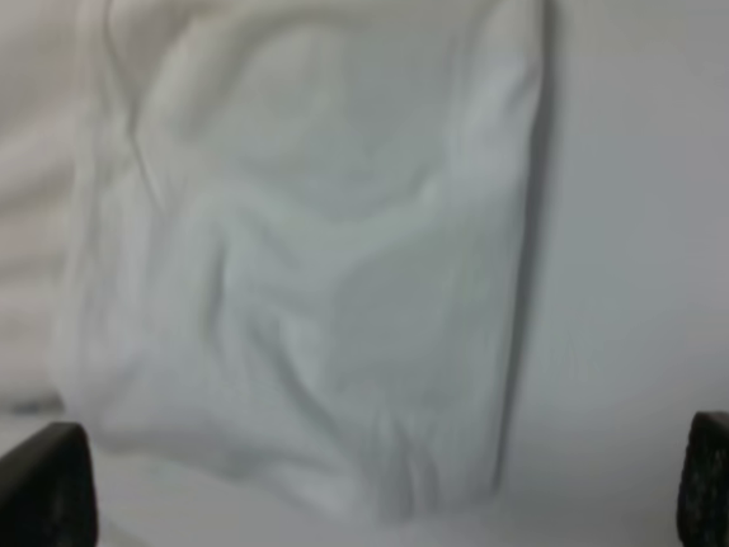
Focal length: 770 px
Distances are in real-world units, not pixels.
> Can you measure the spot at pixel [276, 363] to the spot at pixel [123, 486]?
about 100 millimeters
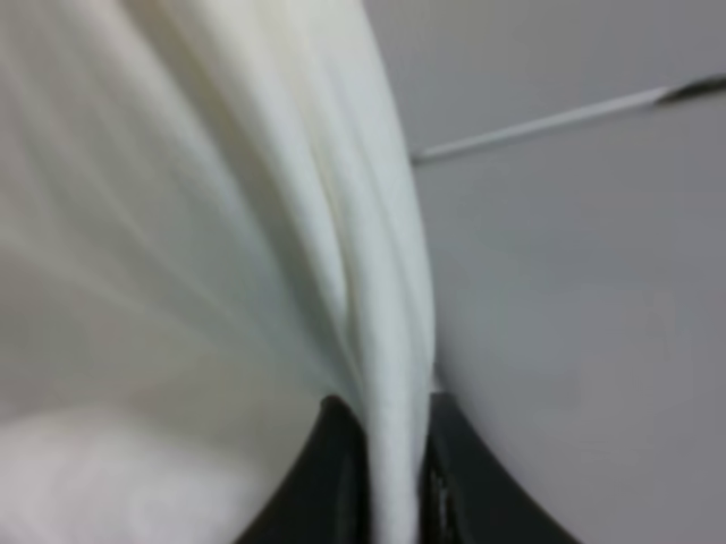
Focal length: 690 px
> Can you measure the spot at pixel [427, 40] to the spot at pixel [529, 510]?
about 375 millimeters
